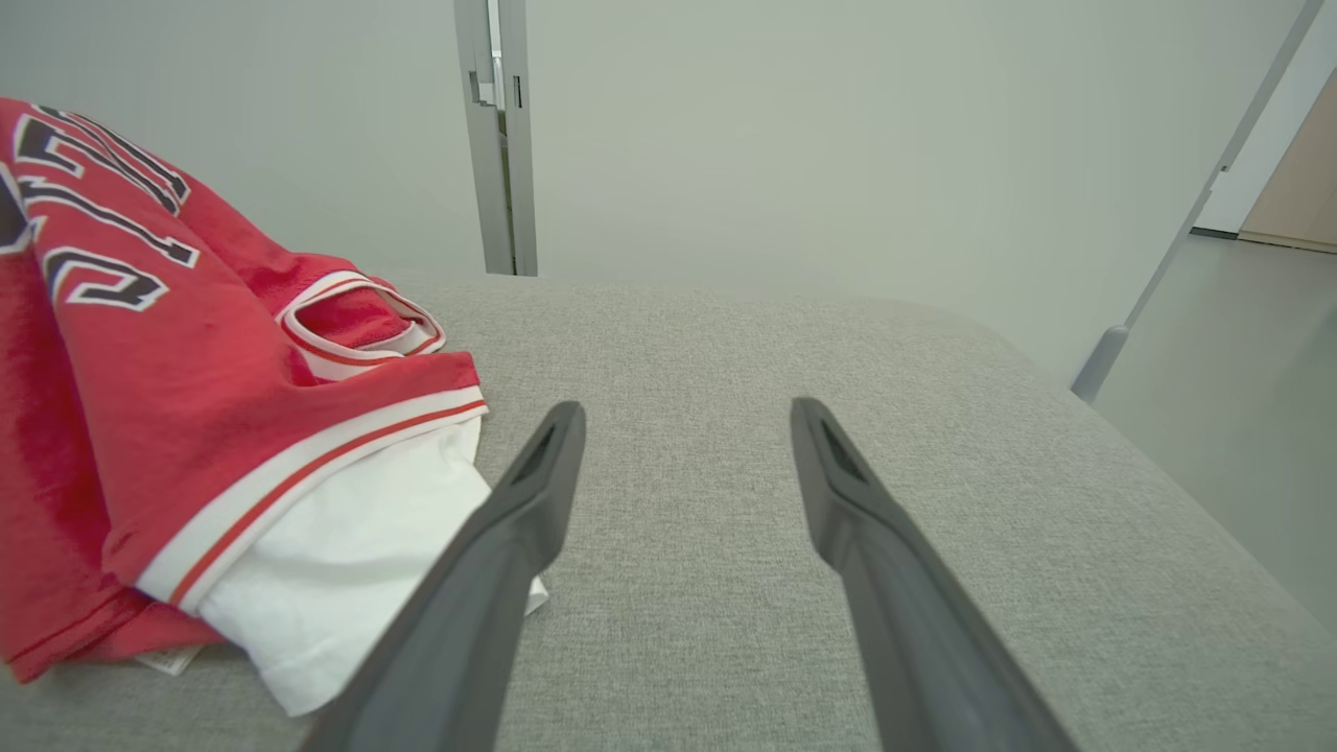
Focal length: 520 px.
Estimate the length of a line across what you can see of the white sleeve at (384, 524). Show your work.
True size: about 12.9 cm
Endpoints: (252, 663), (480, 426)
Apparent size = sqrt((480 - 252)^2 + (663 - 426)^2) = 329 px
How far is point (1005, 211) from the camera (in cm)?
73.1
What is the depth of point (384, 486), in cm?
20.0
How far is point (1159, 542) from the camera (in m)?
0.262
